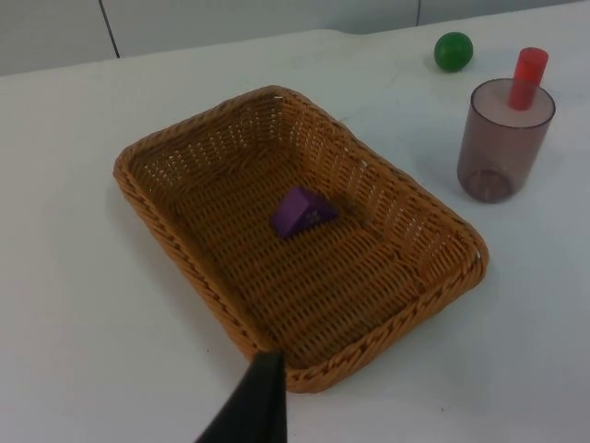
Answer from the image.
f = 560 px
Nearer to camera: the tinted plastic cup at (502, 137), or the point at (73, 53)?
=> Looking at the tinted plastic cup at (502, 137) and the point at (73, 53), what sits nearer the lens is the tinted plastic cup at (502, 137).
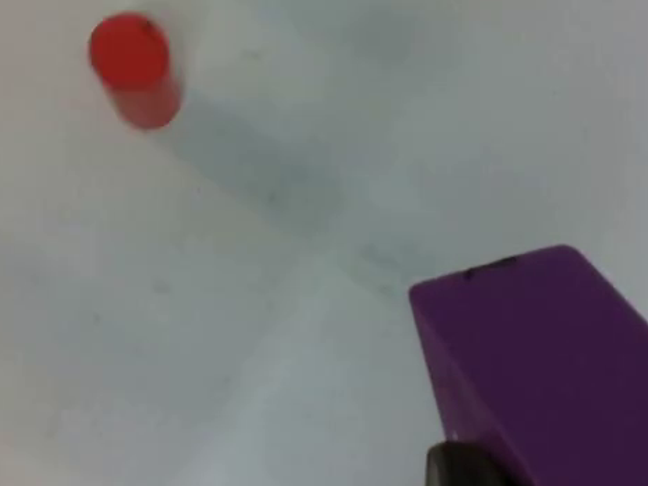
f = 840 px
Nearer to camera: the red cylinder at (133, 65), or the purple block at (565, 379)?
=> Looking at the red cylinder at (133, 65) and the purple block at (565, 379), what sits nearer the lens is the purple block.
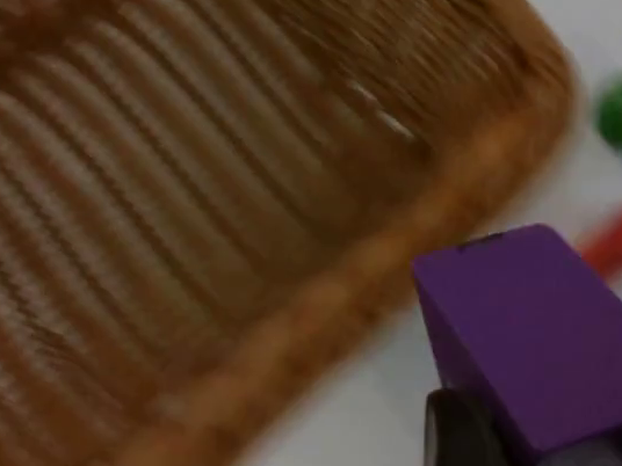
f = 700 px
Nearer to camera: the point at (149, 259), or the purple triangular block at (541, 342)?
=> Looking at the point at (149, 259) and the purple triangular block at (541, 342), what sits nearer the lens is the purple triangular block at (541, 342).
